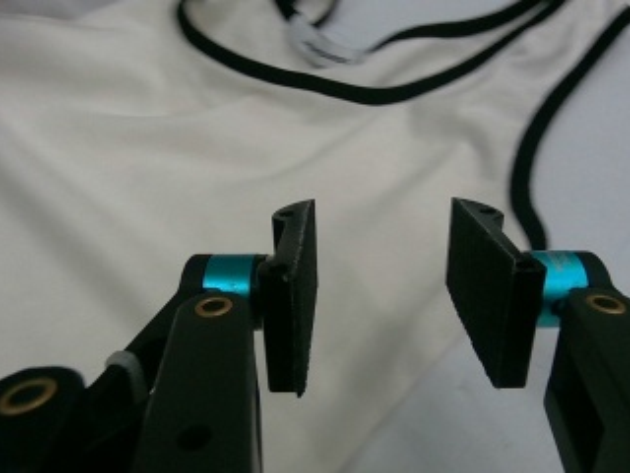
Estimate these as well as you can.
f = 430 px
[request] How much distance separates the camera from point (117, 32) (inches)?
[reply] 12.0
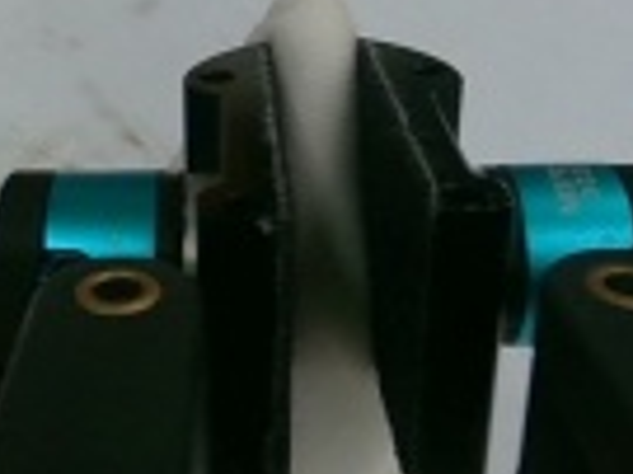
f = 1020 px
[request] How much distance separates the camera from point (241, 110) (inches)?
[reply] 3.8
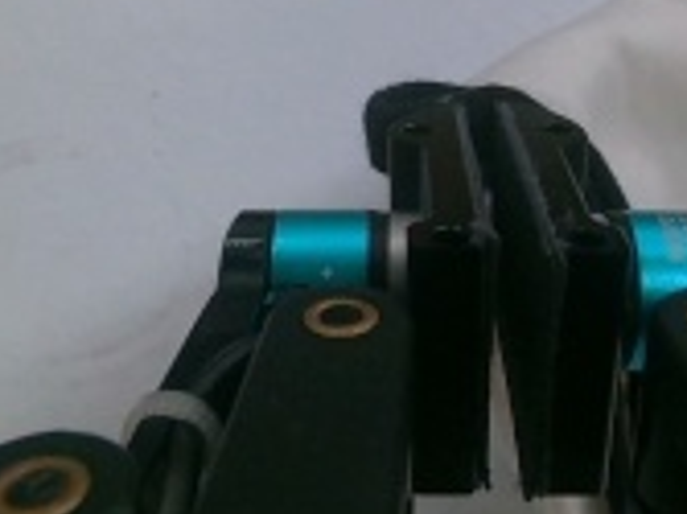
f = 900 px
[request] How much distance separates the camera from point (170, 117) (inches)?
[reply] 8.3
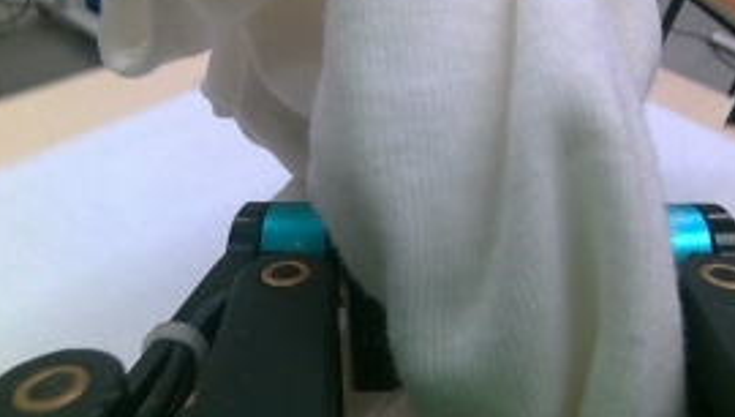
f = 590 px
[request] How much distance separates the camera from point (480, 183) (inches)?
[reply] 2.6
